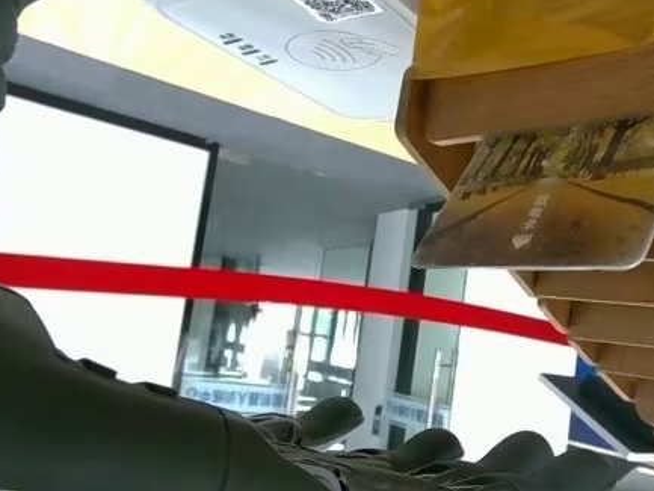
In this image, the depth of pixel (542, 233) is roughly 0.12 meters.
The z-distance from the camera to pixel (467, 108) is 0.16 meters.
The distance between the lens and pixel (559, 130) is 0.14 meters.
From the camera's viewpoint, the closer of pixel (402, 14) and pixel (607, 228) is pixel (607, 228).
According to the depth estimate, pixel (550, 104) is 0.14 meters from the camera.
